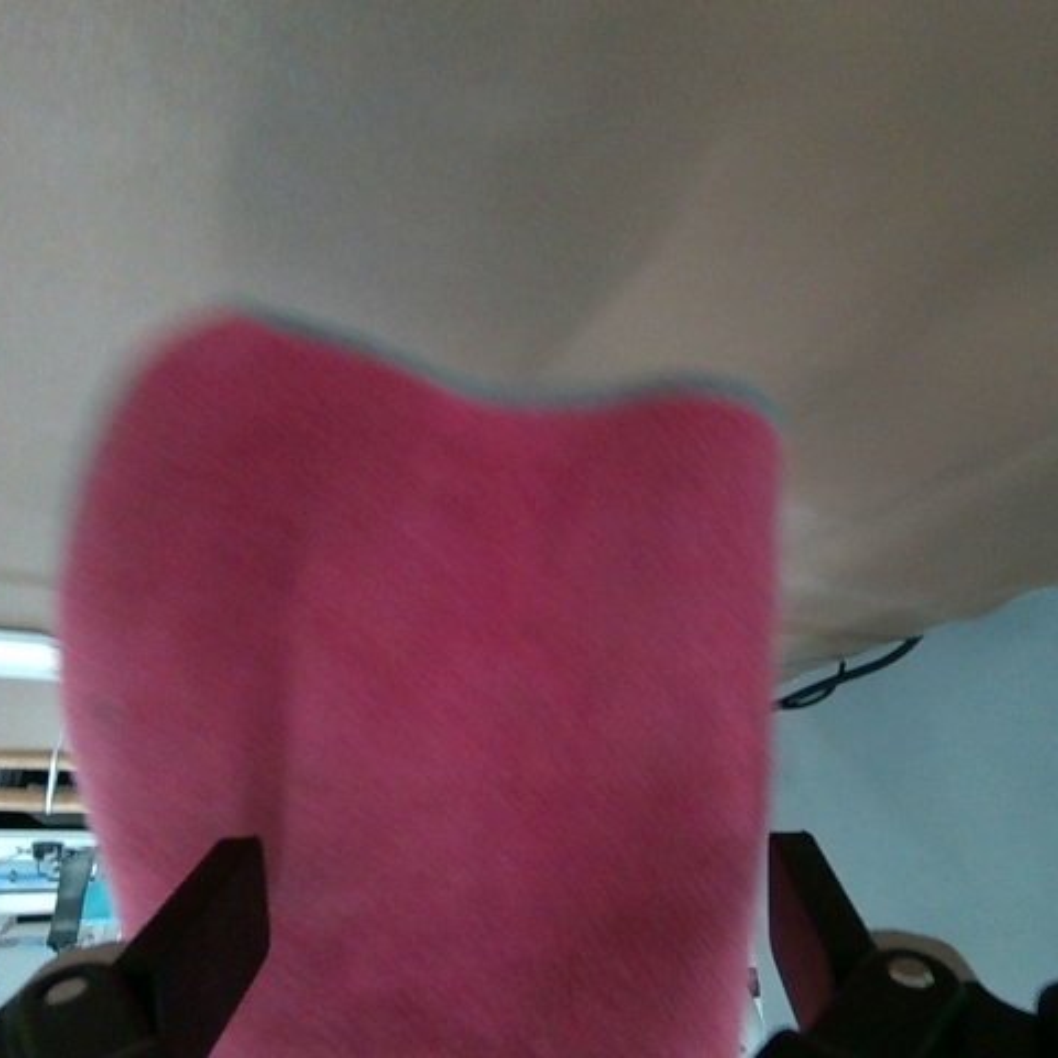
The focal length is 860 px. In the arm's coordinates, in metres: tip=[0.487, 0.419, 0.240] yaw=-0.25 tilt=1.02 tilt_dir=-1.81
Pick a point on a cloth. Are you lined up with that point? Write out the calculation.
Cloth: at (426, 638)
Where the gripper would land if lowered vertically: (519, 808)
Offset right in the picture ≈ -0.018 m
Offset up in the picture ≈ 0.007 m
Picture right, in the arm's axes = (cos(yaw), sin(yaw)) = (cos(-0.25), sin(-0.25)) = (0.969, -0.247)
Picture up, in the arm's axes = (-sin(yaw), cos(yaw)) = (0.247, 0.969)
Move = offset right × picture right + offset up × picture up = -0.018 × (0.969, -0.247) + 0.007 × (0.247, 0.969) = (-0.016, 0.011) m
Target = tip + move = (0.487, 0.419) + (-0.016, 0.011) = (0.471, 0.430) m
Length of the move = √((-0.016)² + 0.011²) = 0.019 m
Lined up (within 0.02 m)? 0.019 < 0.02, so yes
